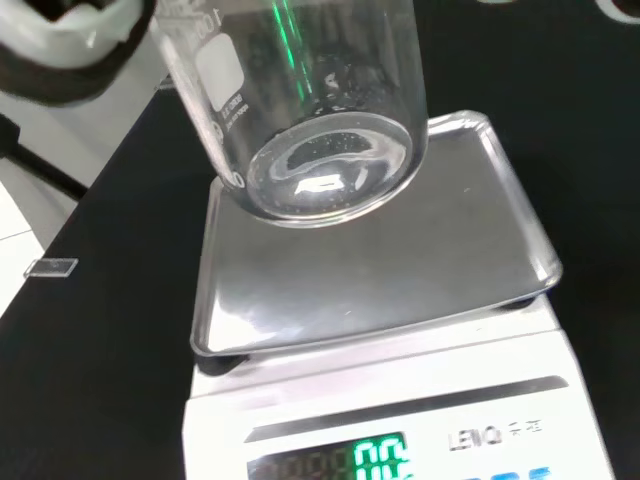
the pan @ column 369, row 264 vs the spot at column 474, row 91 nearer camera - The pan @ column 369, row 264.
camera range to the spot at column 197, row 311 - 33 centimeters.
est. distance the spot at column 292, row 317 to the spot at column 306, row 307 - 1 centimeter.
spatial distance the pan @ column 369, row 264 to the spot at column 567, row 453 - 13 centimeters.
the spot at column 567, row 453 camera range - 25 centimeters.
the spot at column 474, row 91 distance from the spot at column 206, row 290 - 28 centimeters.
the spot at column 306, row 307 range from camera - 32 centimeters.
depth reading for the spot at column 534, row 225 - 32 centimeters.
